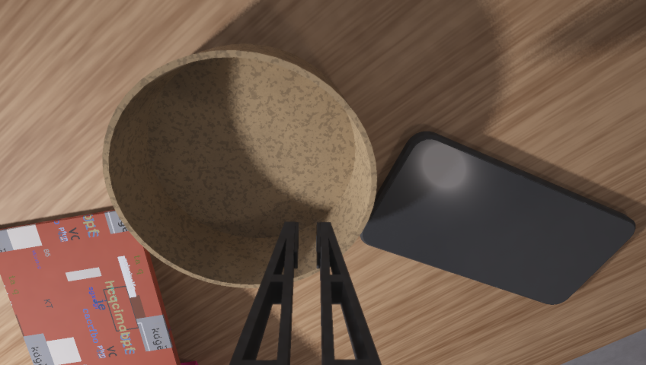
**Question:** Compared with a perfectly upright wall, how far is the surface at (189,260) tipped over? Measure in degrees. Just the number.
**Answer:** 5

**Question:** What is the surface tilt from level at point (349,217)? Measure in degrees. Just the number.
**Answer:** 85

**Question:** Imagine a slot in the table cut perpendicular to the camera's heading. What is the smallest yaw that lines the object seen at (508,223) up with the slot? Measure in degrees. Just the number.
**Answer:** 24

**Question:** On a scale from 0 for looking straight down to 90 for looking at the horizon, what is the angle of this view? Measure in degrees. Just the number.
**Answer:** 29

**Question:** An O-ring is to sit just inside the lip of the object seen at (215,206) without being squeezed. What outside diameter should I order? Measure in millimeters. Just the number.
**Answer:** 114

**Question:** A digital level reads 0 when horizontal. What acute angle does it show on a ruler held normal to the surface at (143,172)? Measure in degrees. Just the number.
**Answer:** 5

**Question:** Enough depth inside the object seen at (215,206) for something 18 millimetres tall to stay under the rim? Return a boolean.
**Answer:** true

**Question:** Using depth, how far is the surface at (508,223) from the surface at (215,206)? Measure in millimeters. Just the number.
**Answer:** 171

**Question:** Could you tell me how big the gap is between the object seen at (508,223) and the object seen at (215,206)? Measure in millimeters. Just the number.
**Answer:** 15

